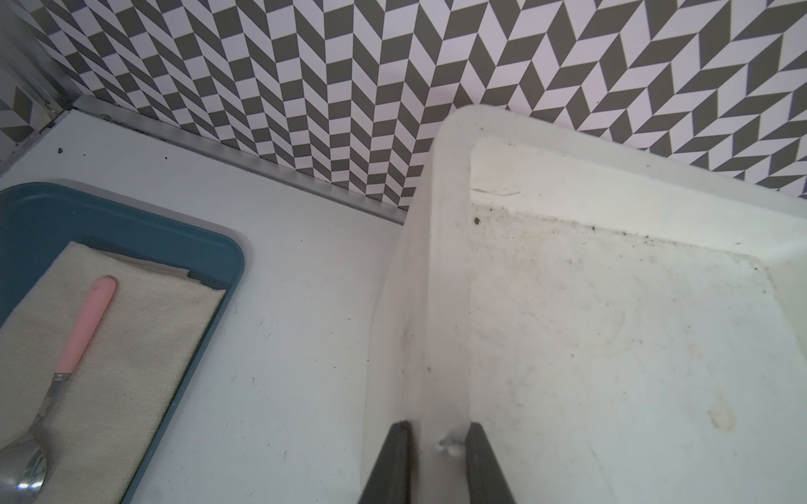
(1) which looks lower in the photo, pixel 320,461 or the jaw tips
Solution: Pixel 320,461.
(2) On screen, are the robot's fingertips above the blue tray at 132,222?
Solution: No.
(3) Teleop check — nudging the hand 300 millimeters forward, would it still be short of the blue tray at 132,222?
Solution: No.
